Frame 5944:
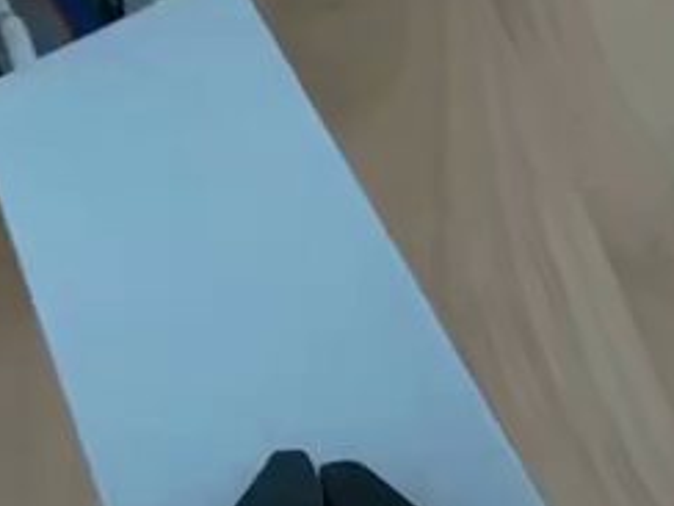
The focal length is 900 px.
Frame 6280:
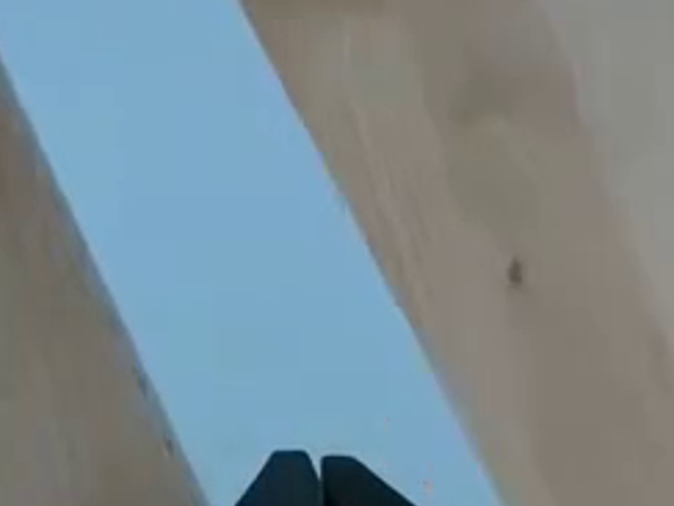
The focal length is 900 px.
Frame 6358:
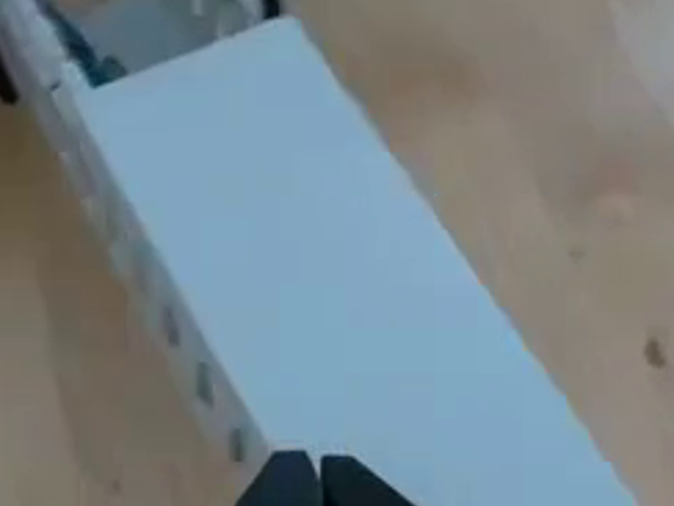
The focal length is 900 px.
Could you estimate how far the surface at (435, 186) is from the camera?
0.251 meters.
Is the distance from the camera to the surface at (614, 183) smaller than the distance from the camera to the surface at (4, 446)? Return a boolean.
False
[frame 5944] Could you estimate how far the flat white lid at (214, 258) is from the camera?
0.117 meters.
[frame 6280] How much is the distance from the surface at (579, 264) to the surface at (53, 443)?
0.147 meters.
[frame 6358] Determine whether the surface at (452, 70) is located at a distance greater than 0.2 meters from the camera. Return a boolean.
True
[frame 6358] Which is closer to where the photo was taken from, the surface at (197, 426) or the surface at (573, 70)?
The surface at (197, 426).
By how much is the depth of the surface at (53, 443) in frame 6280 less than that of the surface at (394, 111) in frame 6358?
0.057 meters.
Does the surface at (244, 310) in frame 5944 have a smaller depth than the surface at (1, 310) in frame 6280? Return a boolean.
True
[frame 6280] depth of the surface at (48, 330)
0.216 meters.
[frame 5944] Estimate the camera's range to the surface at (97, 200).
0.124 meters.
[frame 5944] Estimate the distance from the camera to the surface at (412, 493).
0.102 meters.
